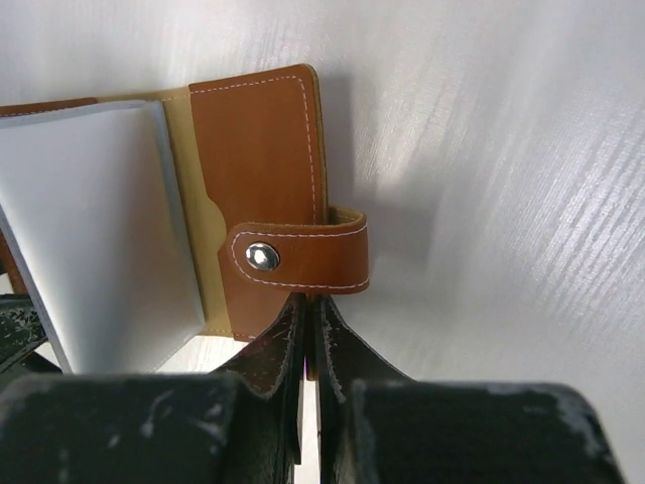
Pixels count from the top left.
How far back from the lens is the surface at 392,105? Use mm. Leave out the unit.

122

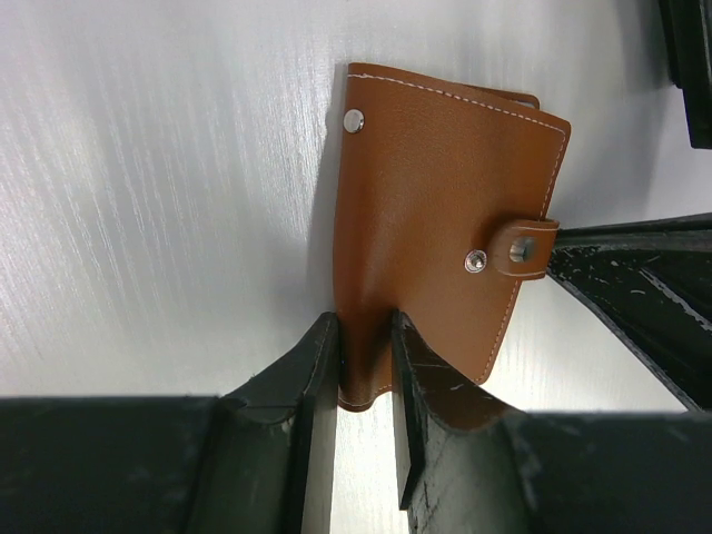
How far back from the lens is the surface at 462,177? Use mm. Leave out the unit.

135

